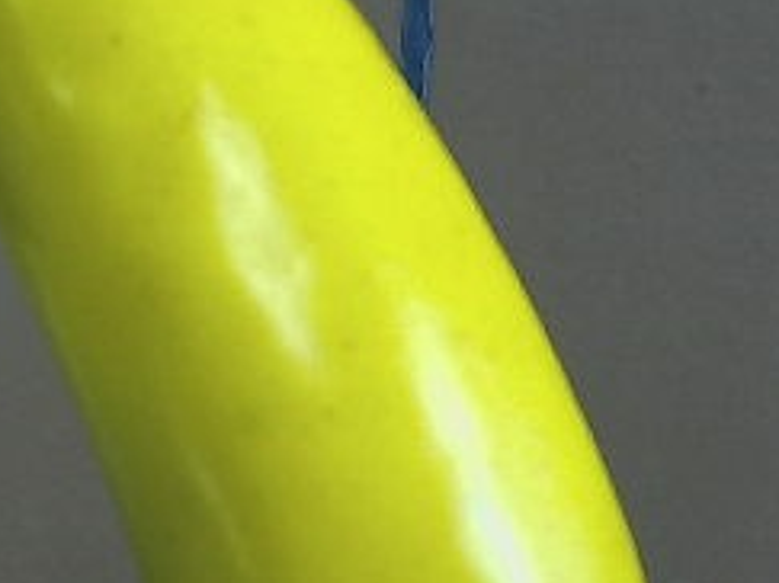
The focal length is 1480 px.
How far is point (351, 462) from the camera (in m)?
0.11
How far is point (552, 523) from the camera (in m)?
0.11
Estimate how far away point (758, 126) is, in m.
0.39
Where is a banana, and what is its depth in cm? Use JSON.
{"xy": [360, 485], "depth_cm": 11.0}
